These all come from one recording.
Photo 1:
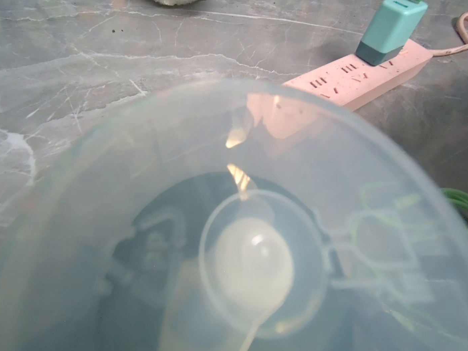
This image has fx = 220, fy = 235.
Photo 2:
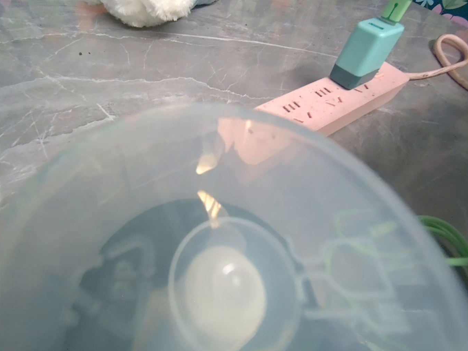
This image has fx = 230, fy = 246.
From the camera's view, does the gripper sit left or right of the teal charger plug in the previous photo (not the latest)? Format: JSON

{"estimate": "left"}

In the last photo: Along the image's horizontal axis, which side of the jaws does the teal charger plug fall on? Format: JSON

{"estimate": "right"}

